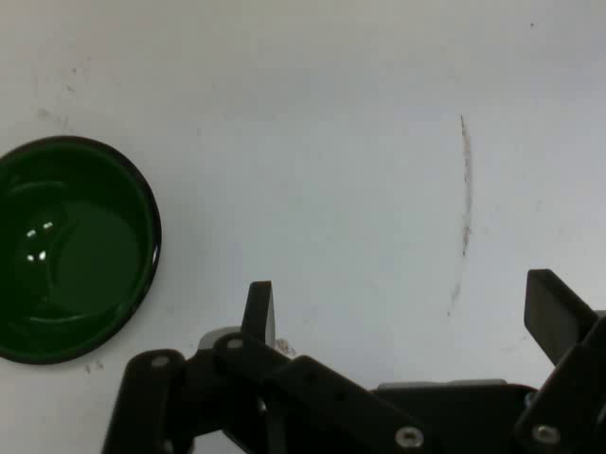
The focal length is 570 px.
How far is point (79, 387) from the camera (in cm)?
37.5
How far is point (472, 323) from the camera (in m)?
0.357
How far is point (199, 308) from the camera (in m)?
0.378
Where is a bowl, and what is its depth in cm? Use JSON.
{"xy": [71, 252], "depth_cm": 39.0}
